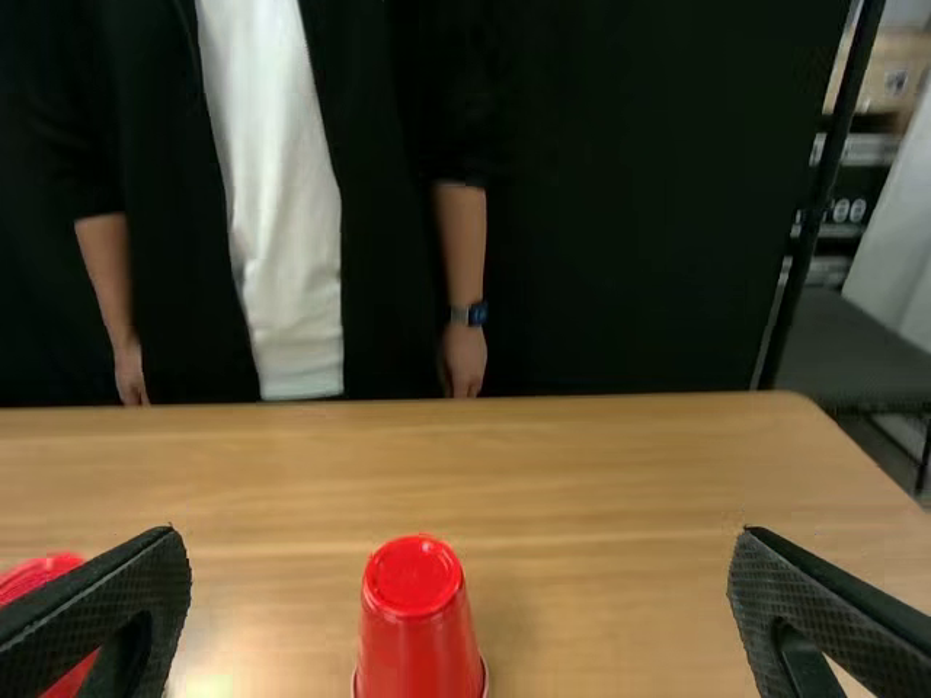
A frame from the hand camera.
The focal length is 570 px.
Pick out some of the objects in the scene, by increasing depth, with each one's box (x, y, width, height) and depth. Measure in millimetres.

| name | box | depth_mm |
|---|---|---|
| red plastic cup | [353, 535, 136, 163] | 330 |
| black wristwatch | [449, 301, 40, 26] | 762 |

